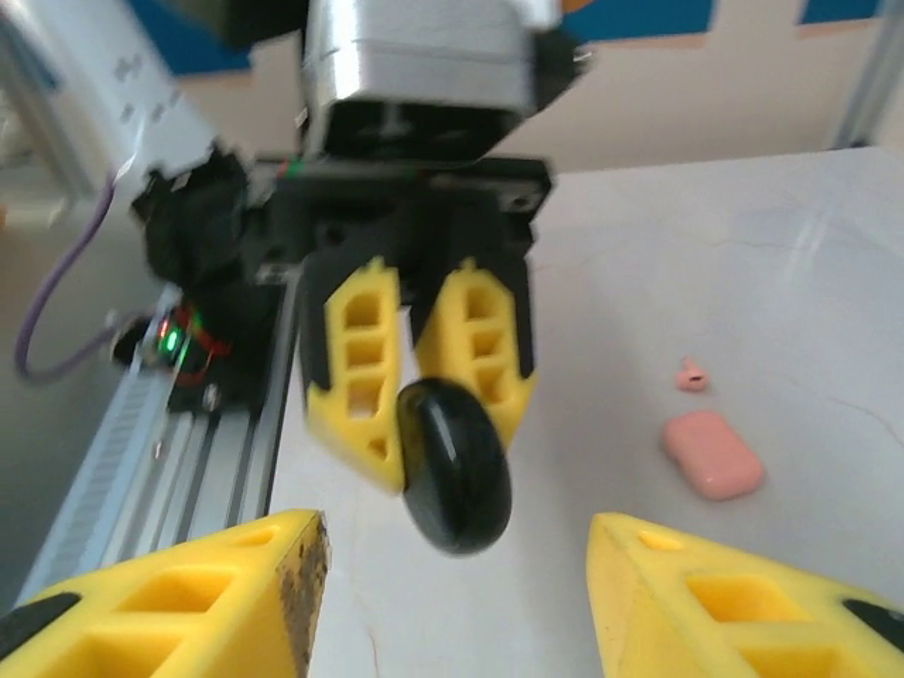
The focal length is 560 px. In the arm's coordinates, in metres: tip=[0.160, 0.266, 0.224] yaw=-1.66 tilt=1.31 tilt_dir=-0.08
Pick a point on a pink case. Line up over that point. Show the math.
Pink case: at (723, 469)
Where the gripper would land: below the image
Gap right in the image ≈ 0.157 m
Gap up in the image ≈ 0.150 m
Image right, in the arm's axes = (cos(yaw), sin(yaw)) = (cos(-1.66), sin(-1.66)) = (-0.089, -0.996)
Image up, in the arm's axes = (-sin(yaw), cos(yaw)) = (0.996, -0.089)
Move = gap right × image right + gap up × image up = 0.157 × (-0.089, -0.996) + 0.150 × (0.996, -0.089) = (0.135, -0.170) m
Target = tip + move = (0.160, 0.266) + (0.135, -0.170) = (0.295, 0.096) m
Length of the move = √(0.135² + (-0.170)²) = 0.217 m
Lined up before the move (within 0.02 m)? 0.217 ≥ 0.02, so no
